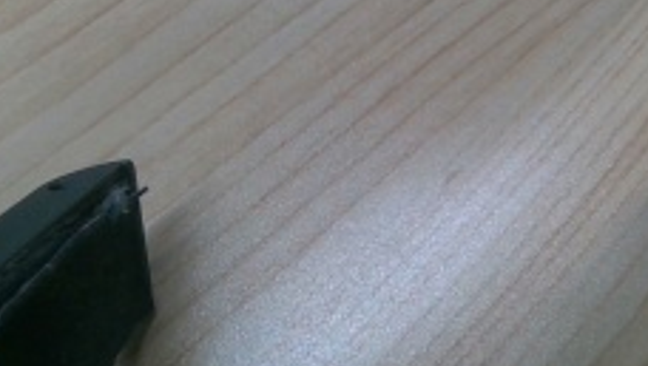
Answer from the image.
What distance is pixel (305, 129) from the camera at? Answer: I'd say 11.0 cm.
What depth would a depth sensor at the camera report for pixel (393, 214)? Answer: It's about 10.2 cm away.
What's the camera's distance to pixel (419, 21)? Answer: Close to 11.7 cm.
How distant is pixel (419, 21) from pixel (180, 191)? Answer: Just about 5.4 cm.
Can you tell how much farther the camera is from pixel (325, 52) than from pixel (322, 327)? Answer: 2.0 cm farther.
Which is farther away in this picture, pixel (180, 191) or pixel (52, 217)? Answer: My answer is pixel (180, 191).
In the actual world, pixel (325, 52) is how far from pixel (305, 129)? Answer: About 1.7 cm apart.
